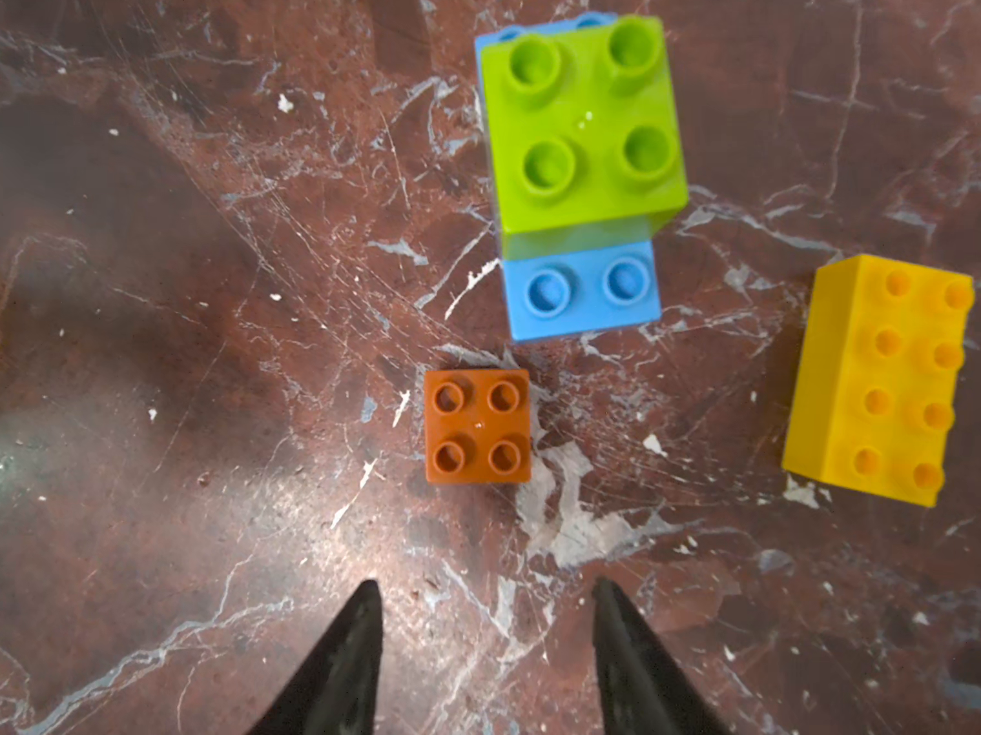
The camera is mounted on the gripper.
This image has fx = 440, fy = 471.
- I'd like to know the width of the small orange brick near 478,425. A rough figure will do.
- approx. 32 mm
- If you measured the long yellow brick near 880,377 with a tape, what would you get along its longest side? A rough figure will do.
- approx. 63 mm
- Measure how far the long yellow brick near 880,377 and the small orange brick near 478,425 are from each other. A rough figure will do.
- approx. 117 mm
